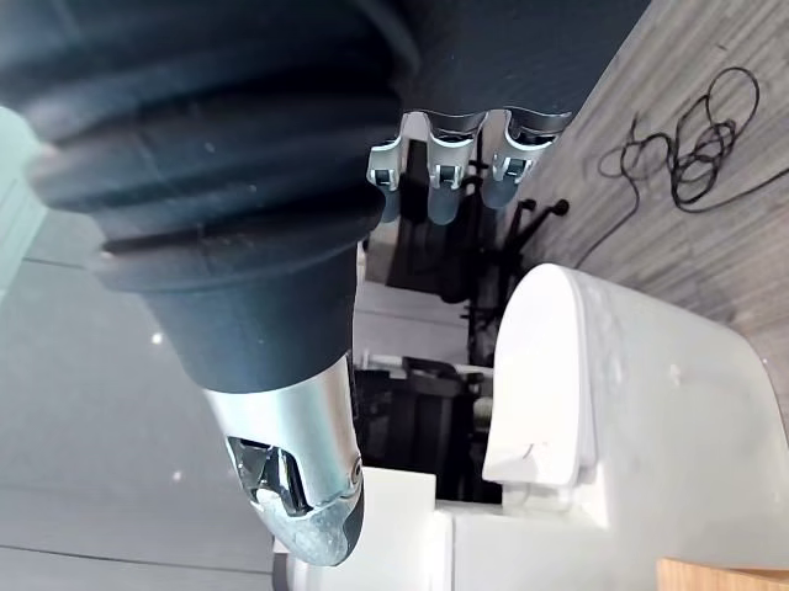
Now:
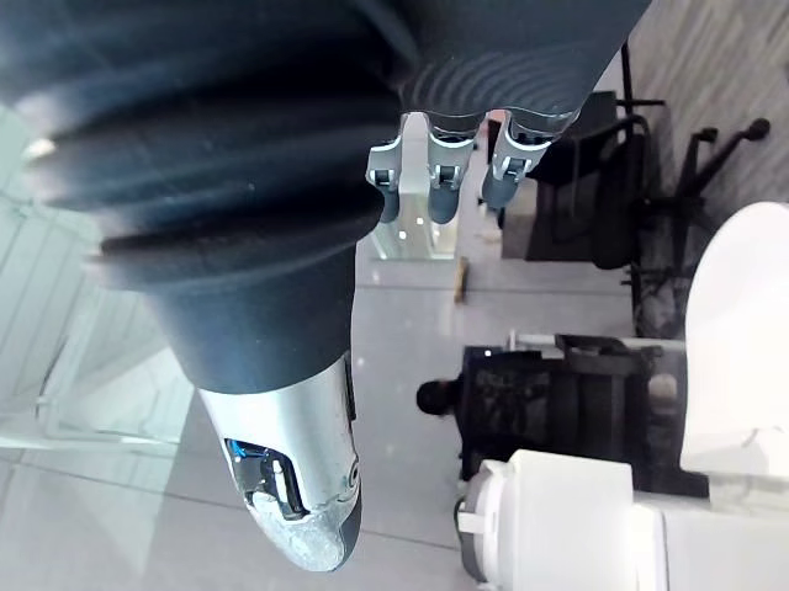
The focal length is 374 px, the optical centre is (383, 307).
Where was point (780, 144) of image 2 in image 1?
[575, 221]
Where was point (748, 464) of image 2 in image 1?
[527, 474]
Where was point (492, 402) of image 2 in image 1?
hidden
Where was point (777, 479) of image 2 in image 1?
[544, 486]
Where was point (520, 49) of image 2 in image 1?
on the gripper
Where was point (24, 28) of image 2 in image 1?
on the gripper
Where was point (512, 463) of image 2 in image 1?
hidden
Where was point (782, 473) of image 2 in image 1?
[547, 480]
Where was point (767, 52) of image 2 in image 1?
[575, 148]
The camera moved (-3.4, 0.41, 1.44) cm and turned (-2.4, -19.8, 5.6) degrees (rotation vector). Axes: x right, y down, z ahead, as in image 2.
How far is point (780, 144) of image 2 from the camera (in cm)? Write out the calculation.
Same point in image 1: (575, 221)
Lens distortion: too large to triangulate
Estimated depth ≈ 102.4 cm
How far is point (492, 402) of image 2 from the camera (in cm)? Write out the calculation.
Same point in image 1: hidden, so can't triangulate
Estimated depth ≈ 120.3 cm
